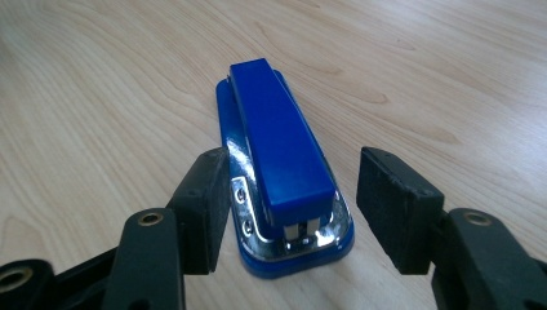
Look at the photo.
How far into the scene is the spot at 121,206, counting from the camera? (Unit: centimetres) roughly 16.0 cm
Tell me if the spot at 120,191 is beyond 33 cm from the camera. (Y/N) N
What's the camera depth reading for the spot at 459,193? (Unit: centimetres) roughly 15.2 cm
What's the distance to the spot at 155,131 from the camera position? (Unit: centimetres) roughly 19.0 cm
